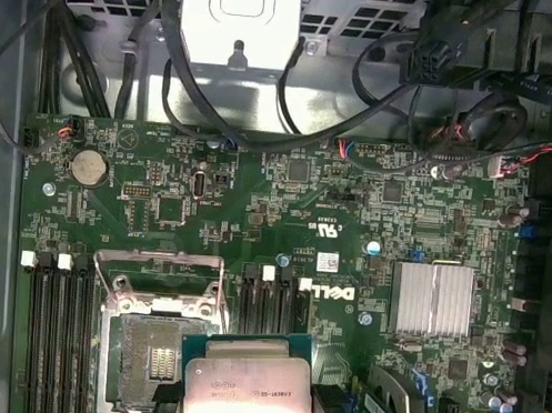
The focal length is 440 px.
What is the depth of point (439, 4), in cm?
20.2
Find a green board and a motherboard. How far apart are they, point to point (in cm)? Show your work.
Green board: pixel (299, 205), depth: about 26.6 cm
Motherboard: pixel (337, 252), depth: about 26.7 cm
Offset in the image plane: about 3.7 cm
Depth offset = 26.7 - 26.6 = 0.1 cm
Distance = sqrt(offset in the image plane^2 + depth offset^2) = sqrt(3.7^2 + 0.1^2) = 3.7 cm
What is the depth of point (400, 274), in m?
0.260
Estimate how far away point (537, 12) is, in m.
0.191
